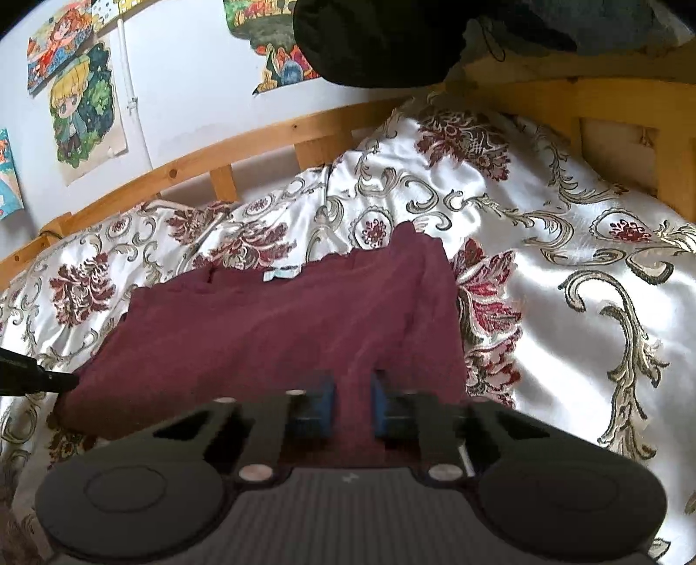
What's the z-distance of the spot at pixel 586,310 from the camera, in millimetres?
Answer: About 142 millimetres
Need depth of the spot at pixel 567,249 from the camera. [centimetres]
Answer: About 21.1 centimetres
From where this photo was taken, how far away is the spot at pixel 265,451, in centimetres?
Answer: About 6.1 centimetres
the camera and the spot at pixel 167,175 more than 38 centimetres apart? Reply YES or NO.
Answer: YES
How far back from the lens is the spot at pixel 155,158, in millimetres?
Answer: About 637 millimetres
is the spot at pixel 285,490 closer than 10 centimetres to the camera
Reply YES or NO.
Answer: YES
